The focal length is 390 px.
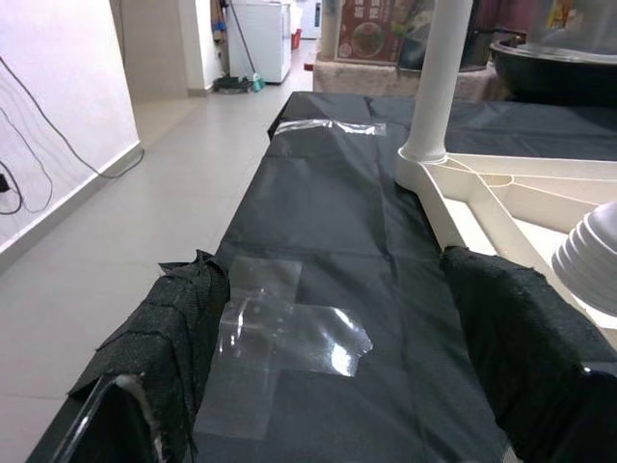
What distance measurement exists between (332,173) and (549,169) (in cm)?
24.0

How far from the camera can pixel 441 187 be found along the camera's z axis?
41.1cm

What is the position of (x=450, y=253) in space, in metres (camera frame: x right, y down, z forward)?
(0.036, 0.006, 0.102)

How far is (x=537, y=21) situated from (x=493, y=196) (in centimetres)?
78.7

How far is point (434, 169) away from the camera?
410 millimetres

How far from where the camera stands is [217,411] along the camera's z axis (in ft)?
0.666

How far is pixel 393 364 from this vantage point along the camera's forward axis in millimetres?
232

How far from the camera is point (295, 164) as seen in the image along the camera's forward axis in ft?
1.571

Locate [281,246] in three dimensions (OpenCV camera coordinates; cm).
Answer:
(-2.5, 1.3, 33.3)

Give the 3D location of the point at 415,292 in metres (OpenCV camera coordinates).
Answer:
(0.076, 0.045, 0.286)

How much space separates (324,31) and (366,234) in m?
0.947

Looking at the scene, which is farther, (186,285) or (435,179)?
(435,179)

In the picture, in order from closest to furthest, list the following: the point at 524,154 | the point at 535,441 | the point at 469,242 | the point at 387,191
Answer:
1. the point at 535,441
2. the point at 469,242
3. the point at 387,191
4. the point at 524,154

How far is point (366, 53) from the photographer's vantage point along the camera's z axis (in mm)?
1102

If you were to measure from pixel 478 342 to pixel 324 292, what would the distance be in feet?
0.667

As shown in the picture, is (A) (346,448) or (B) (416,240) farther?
(B) (416,240)

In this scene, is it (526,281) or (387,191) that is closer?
(526,281)

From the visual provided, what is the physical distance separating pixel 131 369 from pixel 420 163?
0.400m

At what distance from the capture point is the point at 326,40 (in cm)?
111.5

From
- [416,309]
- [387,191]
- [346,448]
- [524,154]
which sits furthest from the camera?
[524,154]

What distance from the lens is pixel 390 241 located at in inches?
13.50

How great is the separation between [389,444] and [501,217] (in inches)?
8.77

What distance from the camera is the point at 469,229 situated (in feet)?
1.173
